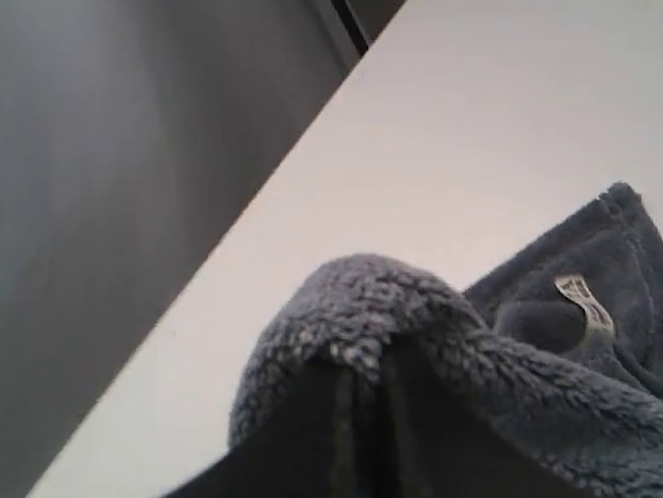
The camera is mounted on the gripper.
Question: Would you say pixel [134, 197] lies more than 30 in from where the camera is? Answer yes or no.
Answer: yes

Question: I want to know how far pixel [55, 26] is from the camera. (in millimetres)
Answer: 819 mm

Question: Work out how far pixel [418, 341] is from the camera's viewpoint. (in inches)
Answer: 5 in

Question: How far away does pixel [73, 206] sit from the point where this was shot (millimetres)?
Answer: 909 mm

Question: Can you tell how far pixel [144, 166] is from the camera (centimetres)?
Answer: 97 cm

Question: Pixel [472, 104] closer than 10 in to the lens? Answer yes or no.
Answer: no

